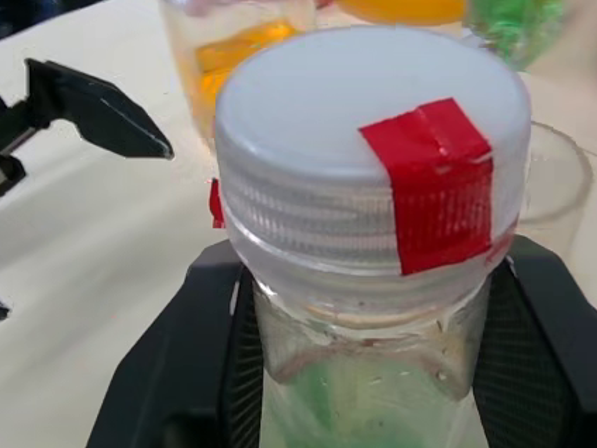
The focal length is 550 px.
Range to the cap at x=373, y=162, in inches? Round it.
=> Estimated at 2 in.
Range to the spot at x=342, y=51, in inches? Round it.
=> Estimated at 3 in.
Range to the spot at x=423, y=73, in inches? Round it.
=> Estimated at 3 in.
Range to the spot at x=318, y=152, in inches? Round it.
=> Estimated at 2 in.
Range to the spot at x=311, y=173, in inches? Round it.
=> Estimated at 2 in.
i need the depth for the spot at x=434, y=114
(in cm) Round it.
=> It's roughly 6 cm from the lens.
